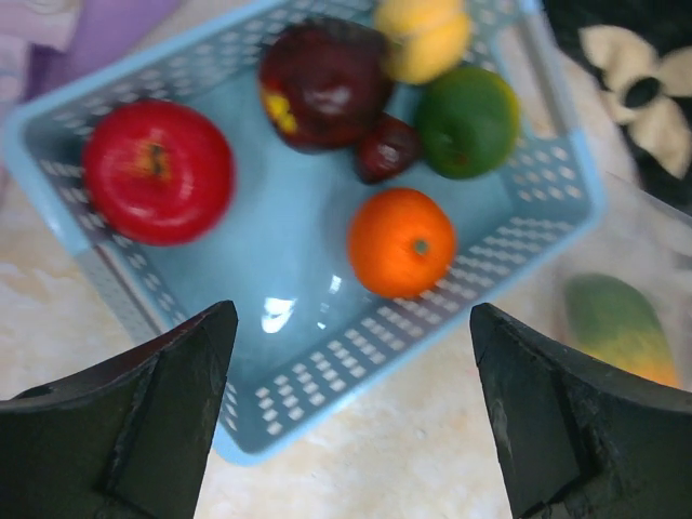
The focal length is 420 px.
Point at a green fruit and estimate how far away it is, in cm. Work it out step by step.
Location: (467, 121)
Opposite edges: (453, 69), (484, 172)
Apparent span = √((484 - 453)² + (172 - 69)²) = 108 px
True span ≈ 7.1 cm
Depth = focal length · true span / apparent span = 420 · 7.1 / 108 = 27.6 cm
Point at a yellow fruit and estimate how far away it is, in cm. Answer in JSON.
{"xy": [426, 31], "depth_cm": 26.8}
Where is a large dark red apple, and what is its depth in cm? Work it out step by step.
Location: (325, 85)
Opposite edges: (260, 93), (386, 73)
Apparent span = √((386 - 260)² + (93 - 73)²) = 128 px
True span ≈ 7.6 cm
Depth = focal length · true span / apparent span = 420 · 7.6 / 128 = 24.9 cm
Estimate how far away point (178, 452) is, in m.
0.102
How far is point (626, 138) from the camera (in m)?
0.396
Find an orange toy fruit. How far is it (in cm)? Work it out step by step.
Location: (402, 238)
Opposite edges: (402, 188), (402, 296)
Apparent span = 296 - 188 = 108 px
True span ≈ 7.2 cm
Depth = focal length · true span / apparent span = 420 · 7.2 / 108 = 28.0 cm
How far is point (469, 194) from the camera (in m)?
0.349
